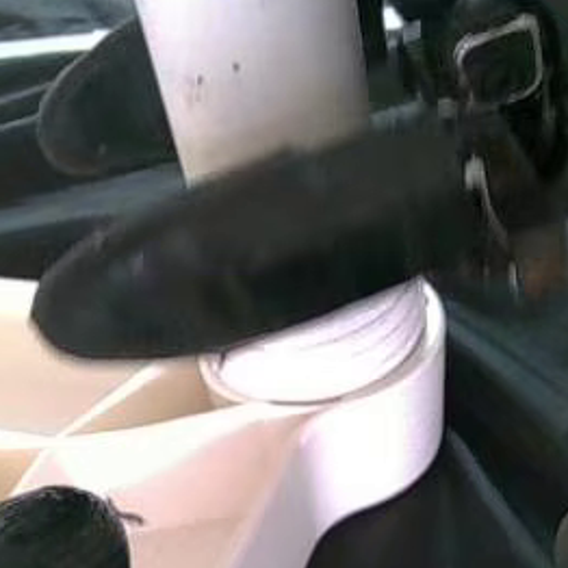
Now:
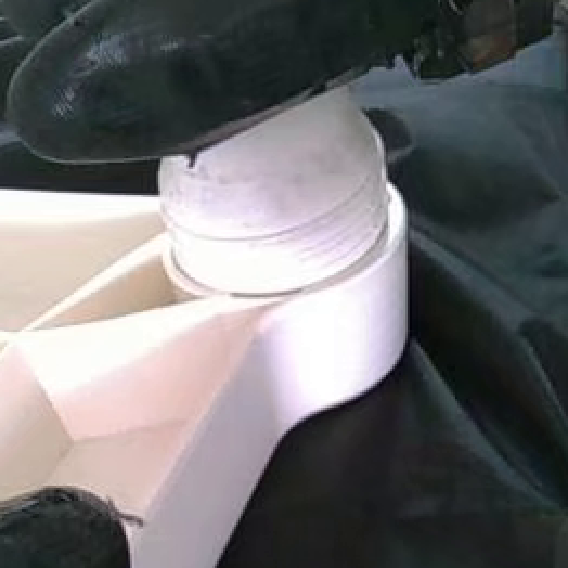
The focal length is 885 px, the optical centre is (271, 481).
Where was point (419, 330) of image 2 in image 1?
[457, 420]
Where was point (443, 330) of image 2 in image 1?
[483, 422]
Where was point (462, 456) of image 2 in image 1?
[506, 557]
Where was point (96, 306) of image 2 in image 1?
[131, 410]
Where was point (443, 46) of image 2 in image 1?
moved
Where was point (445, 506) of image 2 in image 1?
out of view
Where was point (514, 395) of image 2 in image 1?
[557, 493]
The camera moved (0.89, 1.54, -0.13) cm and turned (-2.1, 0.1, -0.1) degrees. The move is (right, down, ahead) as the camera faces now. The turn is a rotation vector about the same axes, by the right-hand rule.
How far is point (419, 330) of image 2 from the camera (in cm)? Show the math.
Match in image 1: (457, 420)
Lens distortion: small
With the camera's turn undone = (457, 420) rotated by (2.1, -0.1, 0.1) degrees = (456, 388)
Shift in y = 388 - 330 = 58 px
Pixels from centre = 388 - 481 = -93 px
Depth = (focal length * move down - pixels from centre * move ahead) / shift = (885 * 1.54 - (-93) * (-0.13)) / 58 = (1362.9 - 12.09) / 58 = 1350.81 / 58 = 23.3 cm
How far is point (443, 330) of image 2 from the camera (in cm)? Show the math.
Match in image 1: (483, 422)
Lens distortion: small
With the camera's turn undone = (483, 422) rotated by (2.1, -0.1, 0.1) degrees = (482, 390)
Shift in y = 390 - 330 = 60 px
Pixels from centre = 390 - 481 = -91 px
Depth = (focal length * move down - pixels from centre * move ahead) / shift = (885 * 1.54 - (-91) * (-0.13)) / 60 = (1362.9 - 11.83) / 60 = 1351.07 / 60 = 22.5 cm
